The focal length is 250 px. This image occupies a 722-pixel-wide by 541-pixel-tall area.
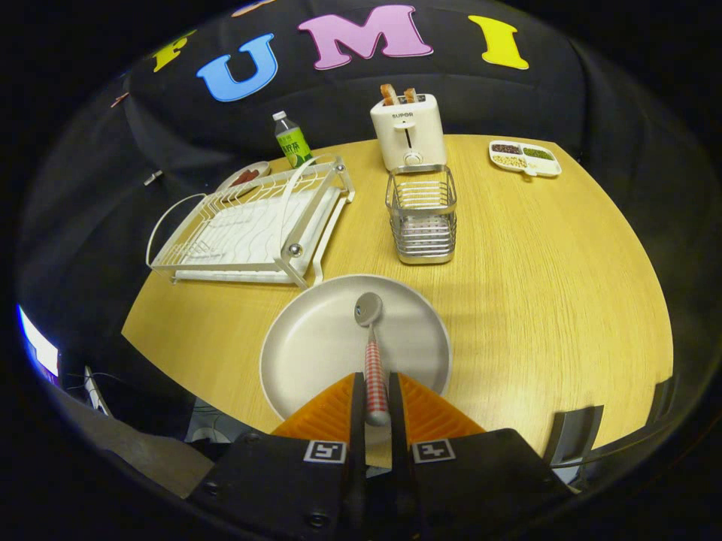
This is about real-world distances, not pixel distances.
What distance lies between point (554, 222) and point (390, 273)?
0.262m

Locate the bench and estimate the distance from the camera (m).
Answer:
(554, 285), 0.219 m

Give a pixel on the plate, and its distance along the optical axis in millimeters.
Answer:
(313, 354), 250 millimeters

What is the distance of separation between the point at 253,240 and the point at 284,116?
0.321 metres

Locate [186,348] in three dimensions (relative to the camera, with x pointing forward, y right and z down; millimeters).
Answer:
(320, -300, 145)

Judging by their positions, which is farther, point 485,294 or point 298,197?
point 298,197

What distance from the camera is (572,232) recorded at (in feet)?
0.832

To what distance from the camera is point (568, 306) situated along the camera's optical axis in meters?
0.197

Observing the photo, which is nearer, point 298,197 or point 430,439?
point 430,439

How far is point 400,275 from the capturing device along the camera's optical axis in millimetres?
291

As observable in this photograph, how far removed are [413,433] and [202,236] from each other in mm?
624

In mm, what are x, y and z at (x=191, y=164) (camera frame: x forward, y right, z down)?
(752, -718, -515)

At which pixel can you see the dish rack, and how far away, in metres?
(253, 225), 0.454 metres

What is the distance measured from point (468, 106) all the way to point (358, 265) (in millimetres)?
645

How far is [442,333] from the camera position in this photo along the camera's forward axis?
0.208 meters

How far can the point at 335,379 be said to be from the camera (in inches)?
8.91

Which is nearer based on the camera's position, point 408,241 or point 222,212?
point 408,241

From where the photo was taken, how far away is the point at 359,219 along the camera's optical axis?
385mm

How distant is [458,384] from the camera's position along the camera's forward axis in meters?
0.191

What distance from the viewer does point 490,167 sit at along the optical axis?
39.4cm

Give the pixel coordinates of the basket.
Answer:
(423, 216)
